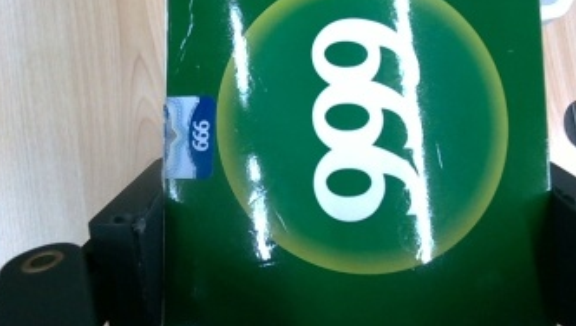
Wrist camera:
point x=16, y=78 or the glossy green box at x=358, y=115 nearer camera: glossy green box at x=358, y=115
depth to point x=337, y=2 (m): 0.075
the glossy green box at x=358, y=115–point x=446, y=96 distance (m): 0.019
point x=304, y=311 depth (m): 0.076
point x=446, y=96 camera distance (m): 0.074
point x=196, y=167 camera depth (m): 0.076
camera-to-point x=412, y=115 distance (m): 0.075
